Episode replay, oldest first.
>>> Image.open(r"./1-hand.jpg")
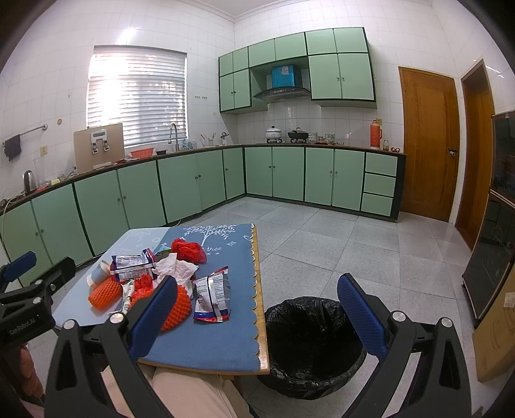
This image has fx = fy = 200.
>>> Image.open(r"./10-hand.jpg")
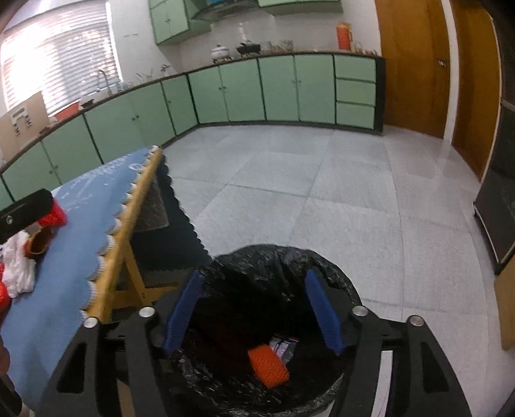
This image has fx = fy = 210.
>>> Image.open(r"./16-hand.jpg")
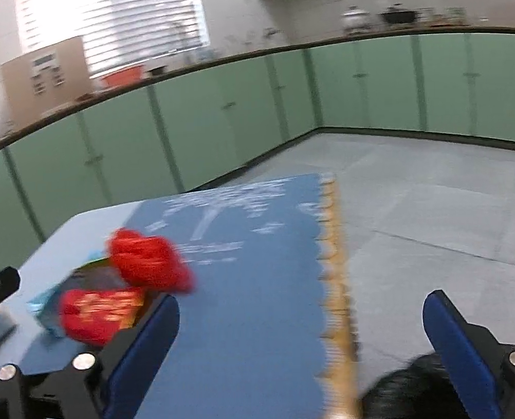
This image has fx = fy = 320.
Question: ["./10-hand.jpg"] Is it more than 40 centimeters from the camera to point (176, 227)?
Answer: Yep

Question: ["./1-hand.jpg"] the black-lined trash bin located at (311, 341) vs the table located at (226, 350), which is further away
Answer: The black-lined trash bin

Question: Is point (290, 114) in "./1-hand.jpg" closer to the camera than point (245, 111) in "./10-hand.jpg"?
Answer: Nope

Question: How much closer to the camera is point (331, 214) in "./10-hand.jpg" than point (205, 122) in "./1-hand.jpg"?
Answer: 177 centimeters

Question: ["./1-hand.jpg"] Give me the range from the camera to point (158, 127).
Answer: 211 centimeters

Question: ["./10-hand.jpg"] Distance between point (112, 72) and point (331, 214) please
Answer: 270 centimeters

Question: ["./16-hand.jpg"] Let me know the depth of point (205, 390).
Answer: 20 centimeters

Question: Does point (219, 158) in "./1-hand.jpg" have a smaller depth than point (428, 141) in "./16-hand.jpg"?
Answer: Nope

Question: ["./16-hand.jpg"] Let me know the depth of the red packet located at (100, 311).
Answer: 24 centimeters

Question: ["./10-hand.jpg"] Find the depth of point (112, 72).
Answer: 158 centimeters

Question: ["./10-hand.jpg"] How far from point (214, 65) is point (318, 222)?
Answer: 206 centimeters

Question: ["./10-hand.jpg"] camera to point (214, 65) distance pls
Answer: 188 centimeters

